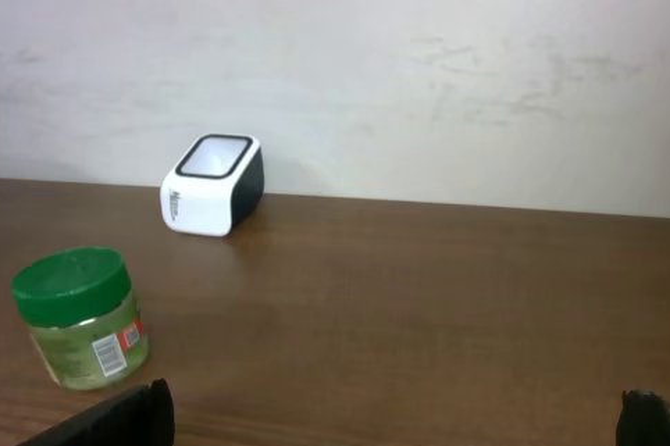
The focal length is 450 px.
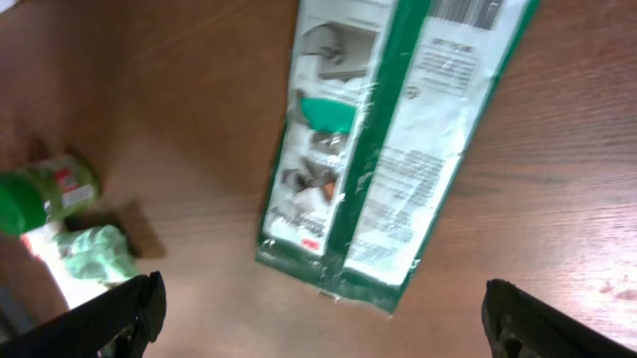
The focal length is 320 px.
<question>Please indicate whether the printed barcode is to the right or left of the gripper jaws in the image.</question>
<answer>right</answer>
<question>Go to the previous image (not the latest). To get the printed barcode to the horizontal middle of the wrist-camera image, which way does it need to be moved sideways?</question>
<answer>right</answer>
